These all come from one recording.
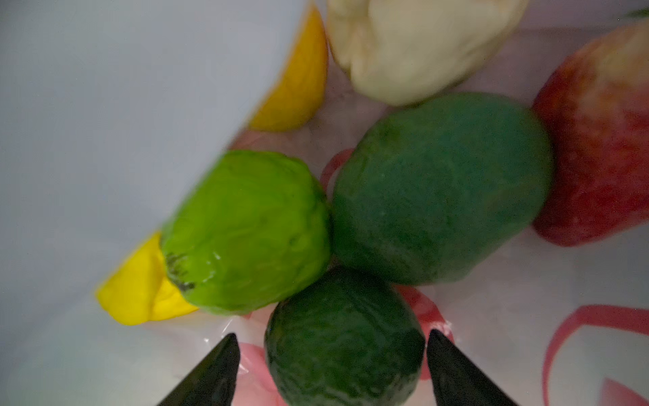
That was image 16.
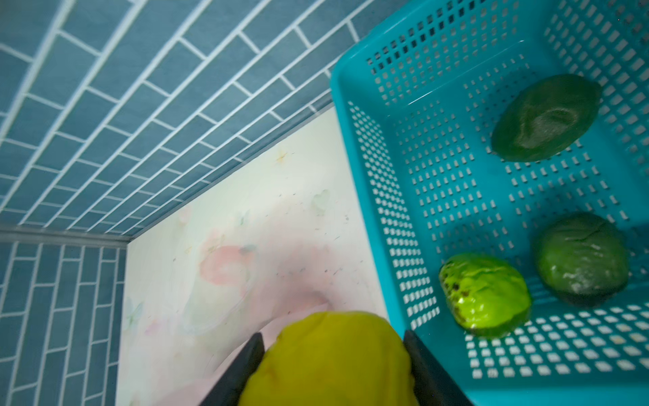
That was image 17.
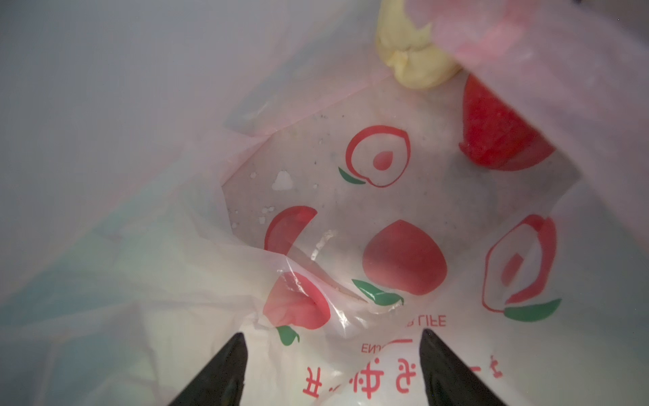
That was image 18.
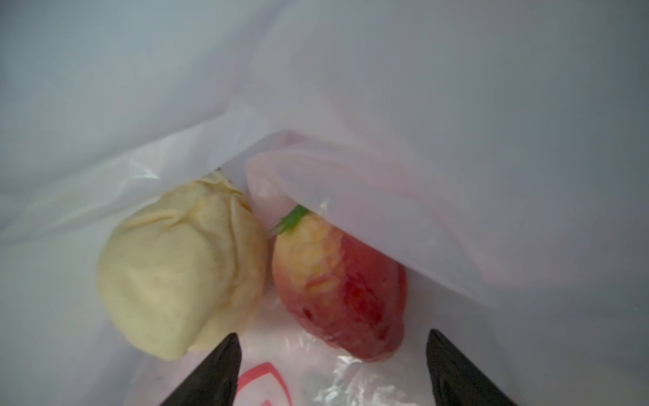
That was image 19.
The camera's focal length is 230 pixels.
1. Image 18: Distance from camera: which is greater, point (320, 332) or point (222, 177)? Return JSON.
{"answer": "point (222, 177)"}
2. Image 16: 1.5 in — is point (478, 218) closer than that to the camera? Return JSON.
{"answer": false}
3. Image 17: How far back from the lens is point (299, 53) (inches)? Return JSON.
{"answer_in": 13.7}
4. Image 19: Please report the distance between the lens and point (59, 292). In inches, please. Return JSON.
{"answer_in": 8.0}
